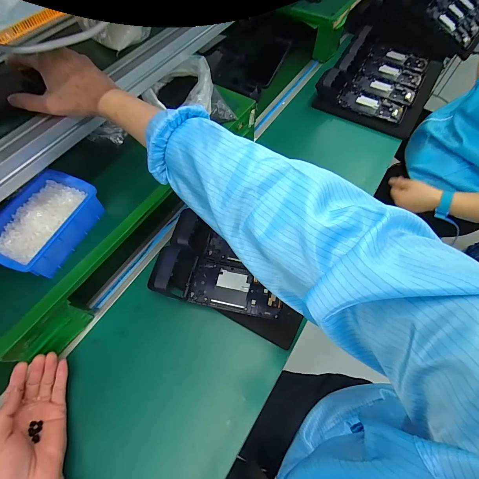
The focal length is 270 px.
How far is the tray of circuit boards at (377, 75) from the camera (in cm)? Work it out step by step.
Endpoints: (324, 72), (418, 119)
Real size ≈ 27.5 cm
Size in the image = √((418 - 324)² + (119 - 72)²) = 105 px
Distance from the camera = focal length · real size / size in the image = 270 · 27.5 / 105 = 70.7 cm
